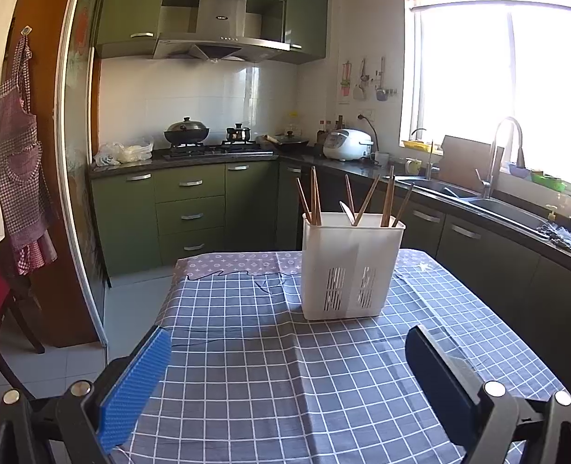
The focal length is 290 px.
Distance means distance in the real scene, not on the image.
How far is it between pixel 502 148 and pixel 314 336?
139.6 centimetres

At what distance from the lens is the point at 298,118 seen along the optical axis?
8.105 feet

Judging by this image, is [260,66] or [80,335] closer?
[80,335]

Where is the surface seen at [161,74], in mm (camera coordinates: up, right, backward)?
(1236, -953, -1828)

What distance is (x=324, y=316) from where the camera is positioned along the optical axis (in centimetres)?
42.9

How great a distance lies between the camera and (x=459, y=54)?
1262 mm

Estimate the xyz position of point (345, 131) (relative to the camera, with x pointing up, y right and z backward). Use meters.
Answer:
(0.658, 0.392, -1.760)

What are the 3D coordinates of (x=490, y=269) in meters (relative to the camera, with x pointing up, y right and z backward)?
(-0.118, 0.707, -0.793)

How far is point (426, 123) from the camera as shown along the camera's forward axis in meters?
1.607

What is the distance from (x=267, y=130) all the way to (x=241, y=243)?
3.496ft

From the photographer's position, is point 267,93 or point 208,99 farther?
point 267,93

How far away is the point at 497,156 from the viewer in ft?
3.565

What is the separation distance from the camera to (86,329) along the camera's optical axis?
1.111m

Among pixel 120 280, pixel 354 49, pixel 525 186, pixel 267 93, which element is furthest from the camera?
pixel 267 93

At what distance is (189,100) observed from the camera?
2.017m

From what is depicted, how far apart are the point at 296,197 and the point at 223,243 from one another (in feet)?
2.021

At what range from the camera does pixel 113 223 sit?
5.093 ft

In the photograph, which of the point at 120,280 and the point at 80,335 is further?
the point at 120,280

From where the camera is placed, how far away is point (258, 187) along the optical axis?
198.3 cm

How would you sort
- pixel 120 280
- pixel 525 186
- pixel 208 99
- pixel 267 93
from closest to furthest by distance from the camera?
1. pixel 525 186
2. pixel 120 280
3. pixel 208 99
4. pixel 267 93

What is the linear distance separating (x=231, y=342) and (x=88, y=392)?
1.103 feet

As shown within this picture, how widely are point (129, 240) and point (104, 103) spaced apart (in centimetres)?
108.8

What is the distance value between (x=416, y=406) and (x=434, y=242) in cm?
86.7
